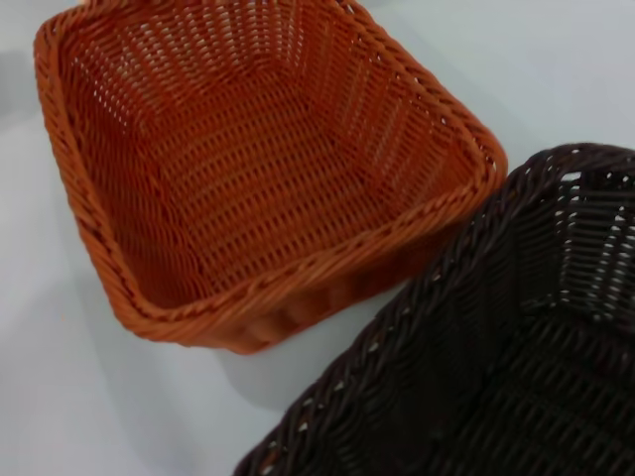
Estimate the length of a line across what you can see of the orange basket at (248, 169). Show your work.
Physical span ≈ 20.9 cm
Edge pixels: (75, 218), (421, 66)
Apparent span = sqrt((421 - 75)^2 + (218 - 66)^2) = 378 px
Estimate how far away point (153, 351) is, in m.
0.354
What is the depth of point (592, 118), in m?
0.422
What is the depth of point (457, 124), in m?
0.315
